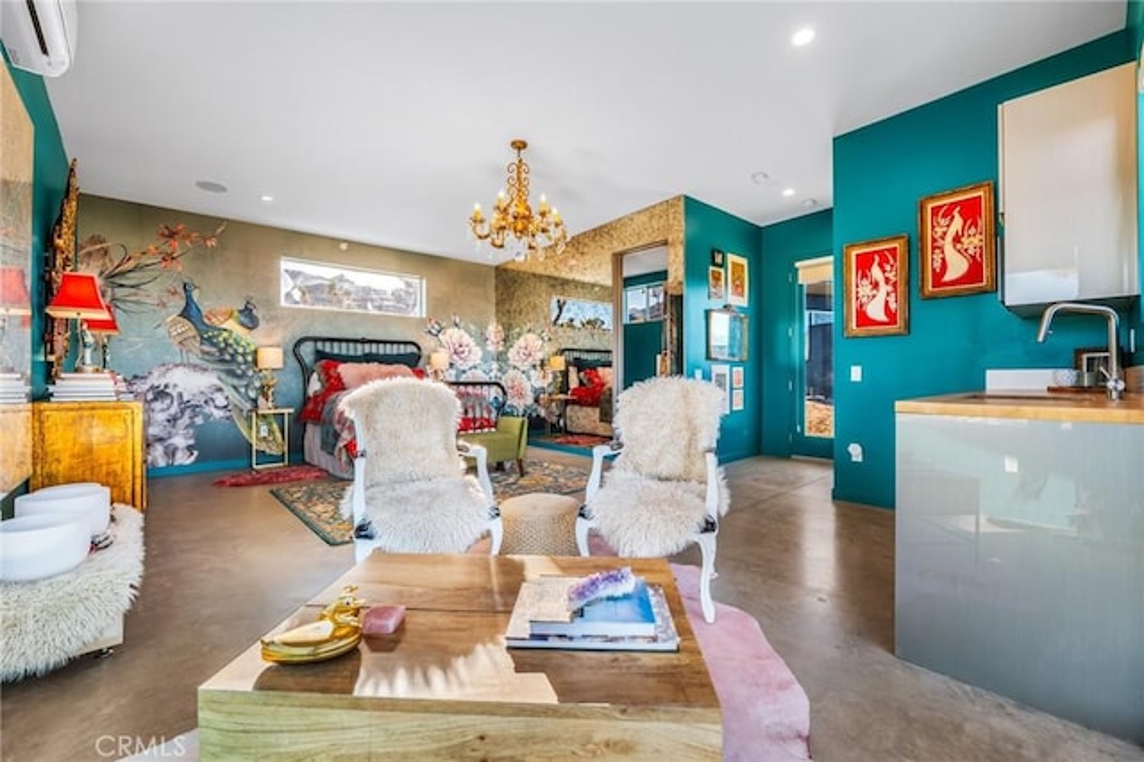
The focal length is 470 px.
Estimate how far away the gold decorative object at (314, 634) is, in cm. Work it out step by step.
Opposite edges: (264, 660), (362, 599)
Actual span ≈ 23.9 cm
Span in pixels = √((362 − 264)² + (660 − 599)²) = 115 px
Distance from the camera = focal length × actual span / span in pixels = 470 × 23.9 / 115 = 97.7 cm
